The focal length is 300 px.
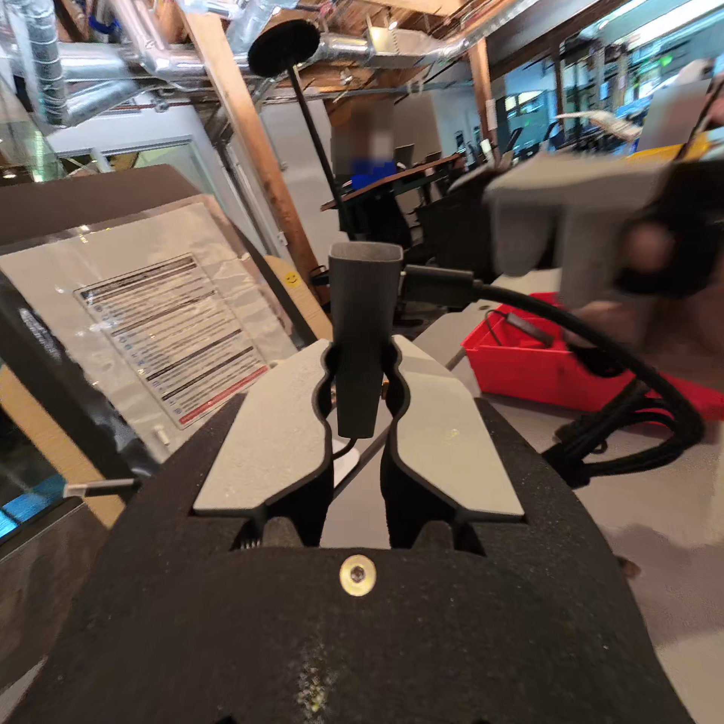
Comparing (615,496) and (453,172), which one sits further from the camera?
(453,172)

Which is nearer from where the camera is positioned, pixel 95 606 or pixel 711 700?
pixel 95 606

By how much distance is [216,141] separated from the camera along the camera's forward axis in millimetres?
3933

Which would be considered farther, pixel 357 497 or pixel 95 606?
pixel 357 497

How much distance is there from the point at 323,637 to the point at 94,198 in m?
0.535

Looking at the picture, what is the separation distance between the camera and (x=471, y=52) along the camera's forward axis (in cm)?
486.3

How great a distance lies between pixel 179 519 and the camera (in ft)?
0.198

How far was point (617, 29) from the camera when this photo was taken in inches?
180.69

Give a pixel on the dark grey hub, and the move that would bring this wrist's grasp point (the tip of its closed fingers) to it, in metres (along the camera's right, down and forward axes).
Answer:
(362,313), offset (0.001, -0.009, -0.036)

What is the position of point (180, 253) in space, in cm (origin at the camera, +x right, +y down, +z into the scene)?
(-22.1, -13.1, 37.0)

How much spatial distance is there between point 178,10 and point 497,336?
147.77 inches

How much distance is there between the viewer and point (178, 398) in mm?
344

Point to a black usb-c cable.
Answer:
[439, 286]

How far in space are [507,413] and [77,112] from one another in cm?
378.8

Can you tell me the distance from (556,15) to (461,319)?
6.431 m

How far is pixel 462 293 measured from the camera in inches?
4.35

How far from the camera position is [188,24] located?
2274 millimetres

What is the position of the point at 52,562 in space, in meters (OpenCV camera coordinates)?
(-1.712, 1.112, 1.683)

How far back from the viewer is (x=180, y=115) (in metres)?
3.322

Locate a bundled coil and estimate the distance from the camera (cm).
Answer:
[626,439], 37.5 cm
